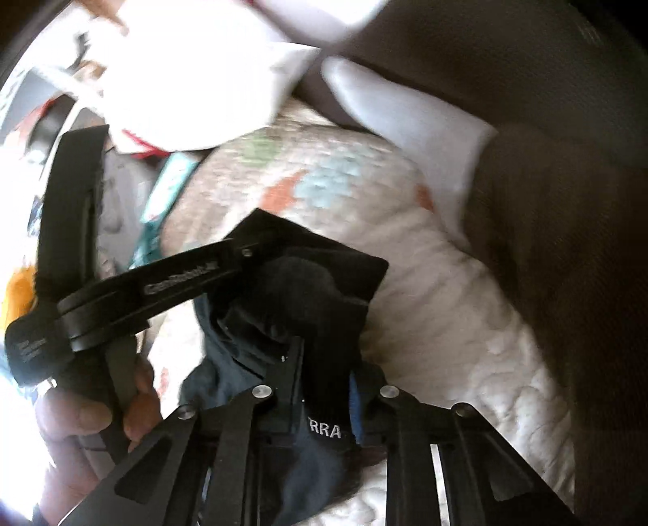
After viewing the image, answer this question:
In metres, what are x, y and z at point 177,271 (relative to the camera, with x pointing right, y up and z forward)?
(-0.057, 0.003, 0.088)

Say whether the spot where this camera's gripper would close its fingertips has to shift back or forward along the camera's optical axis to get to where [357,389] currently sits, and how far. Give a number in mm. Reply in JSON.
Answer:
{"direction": "back", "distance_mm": 45}

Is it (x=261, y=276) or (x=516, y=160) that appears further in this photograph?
(x=261, y=276)

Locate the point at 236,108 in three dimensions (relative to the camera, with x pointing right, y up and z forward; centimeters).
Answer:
(-12.2, 24.9, 28.5)

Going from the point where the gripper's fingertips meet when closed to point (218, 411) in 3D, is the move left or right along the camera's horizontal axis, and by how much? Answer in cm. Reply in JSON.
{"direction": "left", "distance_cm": 3.6}

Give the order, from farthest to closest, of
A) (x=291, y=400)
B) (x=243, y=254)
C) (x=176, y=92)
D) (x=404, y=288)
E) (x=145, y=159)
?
(x=145, y=159)
(x=176, y=92)
(x=404, y=288)
(x=243, y=254)
(x=291, y=400)

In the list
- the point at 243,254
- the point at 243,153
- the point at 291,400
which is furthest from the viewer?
the point at 243,153

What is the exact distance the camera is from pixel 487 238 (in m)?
0.11

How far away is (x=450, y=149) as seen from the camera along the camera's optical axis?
12.7 cm

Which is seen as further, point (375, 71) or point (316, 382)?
point (375, 71)

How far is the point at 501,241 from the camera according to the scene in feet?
0.34

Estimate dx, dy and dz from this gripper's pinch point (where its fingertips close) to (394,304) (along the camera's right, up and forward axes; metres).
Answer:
(0.049, 0.019, 0.034)

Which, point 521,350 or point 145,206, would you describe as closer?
point 521,350

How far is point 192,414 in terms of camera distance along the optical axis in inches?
2.54

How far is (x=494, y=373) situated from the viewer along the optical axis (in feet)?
0.34

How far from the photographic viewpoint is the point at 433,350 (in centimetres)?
13.3

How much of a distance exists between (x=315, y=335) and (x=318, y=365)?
1.5 centimetres

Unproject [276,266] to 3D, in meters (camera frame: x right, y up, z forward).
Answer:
(-0.025, 0.007, 0.140)

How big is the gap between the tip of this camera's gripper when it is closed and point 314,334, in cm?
1.8

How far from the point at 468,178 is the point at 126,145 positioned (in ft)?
2.10

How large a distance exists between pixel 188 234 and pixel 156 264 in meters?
0.44

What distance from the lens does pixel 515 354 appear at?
98 millimetres

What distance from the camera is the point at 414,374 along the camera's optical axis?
134 millimetres

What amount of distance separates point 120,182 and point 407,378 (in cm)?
81.7

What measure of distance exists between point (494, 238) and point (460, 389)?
0.278 feet

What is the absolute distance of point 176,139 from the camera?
377 mm

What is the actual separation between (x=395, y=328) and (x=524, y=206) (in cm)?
10.9
